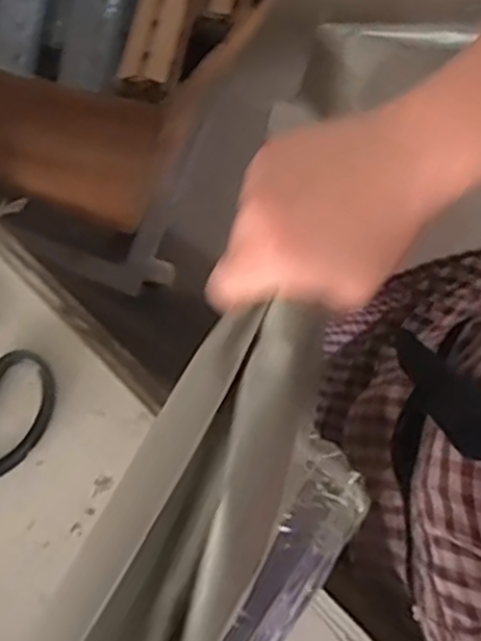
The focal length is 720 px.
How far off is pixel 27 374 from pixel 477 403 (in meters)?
0.28

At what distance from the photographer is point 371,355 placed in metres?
0.72

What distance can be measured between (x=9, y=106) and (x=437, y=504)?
664mm

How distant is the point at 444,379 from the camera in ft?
1.42

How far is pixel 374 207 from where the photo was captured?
1.064 ft

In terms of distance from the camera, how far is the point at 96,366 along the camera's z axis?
0.50 meters

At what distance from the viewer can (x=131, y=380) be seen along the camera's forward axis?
51.2 cm

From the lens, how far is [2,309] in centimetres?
49.1

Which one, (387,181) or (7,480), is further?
(7,480)

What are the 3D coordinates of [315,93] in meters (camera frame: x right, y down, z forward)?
(0.130, -0.399, 1.251)

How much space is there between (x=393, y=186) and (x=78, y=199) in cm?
84.2

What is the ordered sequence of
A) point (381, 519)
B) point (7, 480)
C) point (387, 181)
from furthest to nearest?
1. point (381, 519)
2. point (7, 480)
3. point (387, 181)

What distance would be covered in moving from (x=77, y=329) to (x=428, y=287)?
0.33m

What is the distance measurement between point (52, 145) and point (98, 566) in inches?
23.99

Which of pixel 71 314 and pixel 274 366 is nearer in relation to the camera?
pixel 274 366

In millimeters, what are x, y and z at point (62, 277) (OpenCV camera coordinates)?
(-305, -74, 1206)

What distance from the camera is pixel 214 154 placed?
110.9cm

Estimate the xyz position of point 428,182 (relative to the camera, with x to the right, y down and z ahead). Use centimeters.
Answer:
(8.2, -6.2, 33.0)

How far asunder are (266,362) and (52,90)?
571mm

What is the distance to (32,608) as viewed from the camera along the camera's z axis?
0.47m

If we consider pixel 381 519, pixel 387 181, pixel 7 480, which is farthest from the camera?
pixel 381 519

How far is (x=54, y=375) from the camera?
0.49 metres
